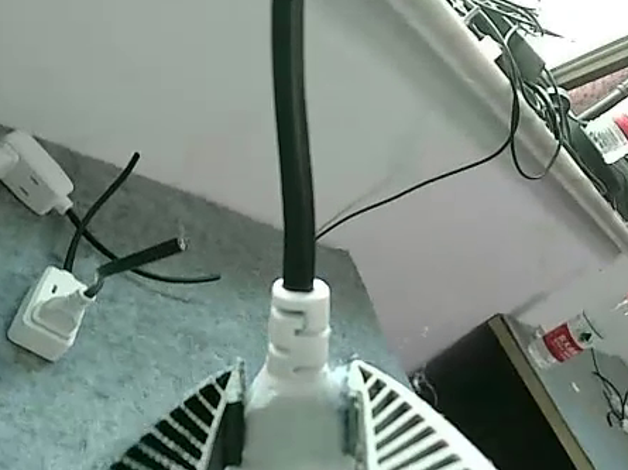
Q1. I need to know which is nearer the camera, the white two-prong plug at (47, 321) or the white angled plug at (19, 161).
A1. the white two-prong plug

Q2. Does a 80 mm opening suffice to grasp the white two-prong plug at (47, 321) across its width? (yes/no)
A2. yes

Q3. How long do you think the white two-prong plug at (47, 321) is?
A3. 49 mm

